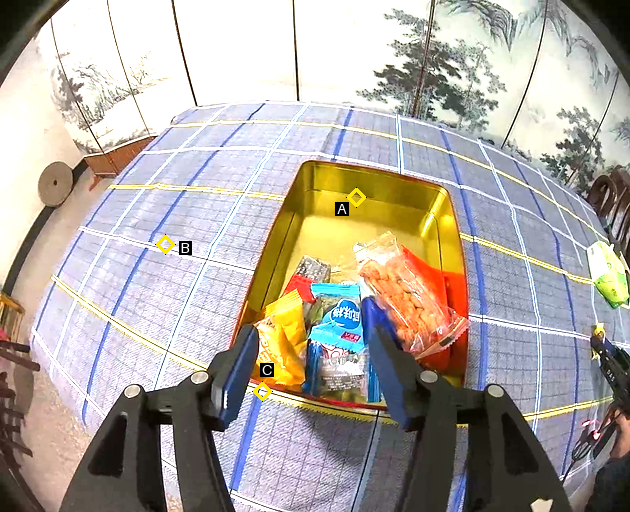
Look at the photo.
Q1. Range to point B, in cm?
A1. 26.2

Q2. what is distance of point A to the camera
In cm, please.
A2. 29.1

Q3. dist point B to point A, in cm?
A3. 24.7

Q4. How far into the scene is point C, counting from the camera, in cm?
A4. 18.3

